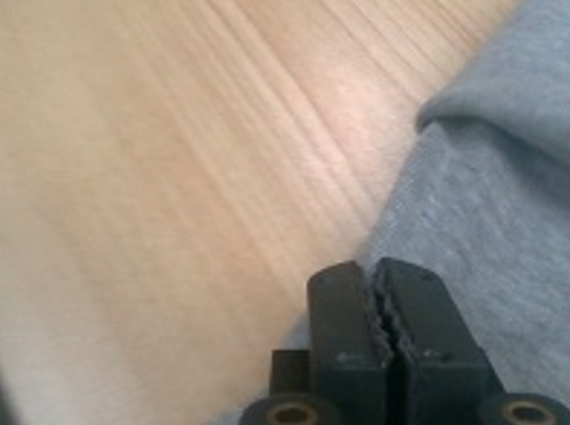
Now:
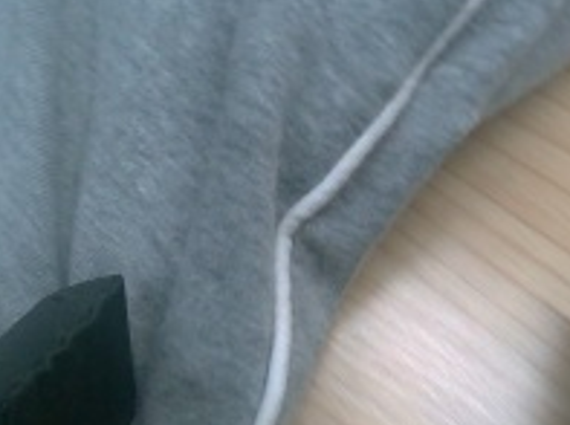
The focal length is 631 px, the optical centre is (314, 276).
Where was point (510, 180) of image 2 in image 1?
out of view
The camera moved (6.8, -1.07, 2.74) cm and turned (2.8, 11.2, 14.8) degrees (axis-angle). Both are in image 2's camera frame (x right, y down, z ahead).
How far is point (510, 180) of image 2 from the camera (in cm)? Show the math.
Same point in image 1: out of view, so can't triangulate
Depth by eye ~ 11.8 cm
